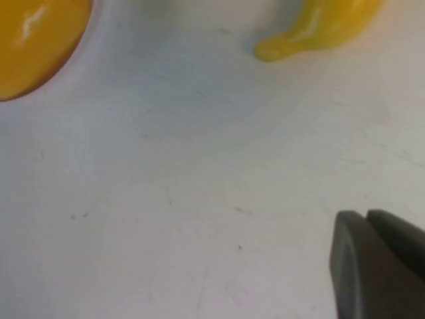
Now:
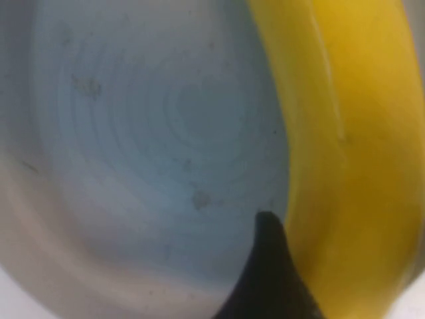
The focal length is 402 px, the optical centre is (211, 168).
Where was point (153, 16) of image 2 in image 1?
out of view
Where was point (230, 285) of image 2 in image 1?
on the gripper
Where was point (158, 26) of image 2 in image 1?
out of view
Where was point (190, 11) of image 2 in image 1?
out of view
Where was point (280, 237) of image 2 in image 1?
on the gripper
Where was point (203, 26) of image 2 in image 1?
out of view
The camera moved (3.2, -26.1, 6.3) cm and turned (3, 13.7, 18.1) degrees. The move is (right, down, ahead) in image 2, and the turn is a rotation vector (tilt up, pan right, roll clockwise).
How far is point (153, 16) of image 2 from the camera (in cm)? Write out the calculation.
Same point in image 1: out of view, so can't triangulate
Estimated depth ≈ 16.0 cm
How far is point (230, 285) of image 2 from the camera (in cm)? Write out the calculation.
Same point in image 1: it moves with the camera, so can't triangulate
Estimated depth ≈ 7.8 cm
